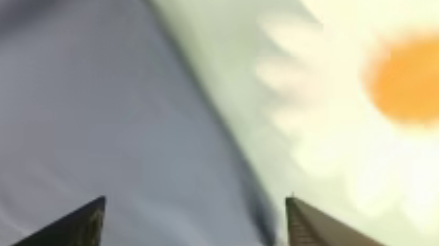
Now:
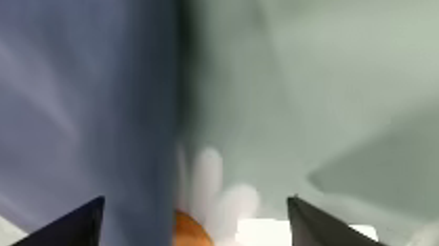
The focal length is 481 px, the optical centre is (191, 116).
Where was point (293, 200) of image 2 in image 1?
on the gripper
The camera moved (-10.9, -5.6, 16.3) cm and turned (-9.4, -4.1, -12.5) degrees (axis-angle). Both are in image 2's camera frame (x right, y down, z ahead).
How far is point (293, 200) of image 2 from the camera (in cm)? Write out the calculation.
In image 1: it moves with the camera, so can't triangulate
Depth ≈ 18.7 cm
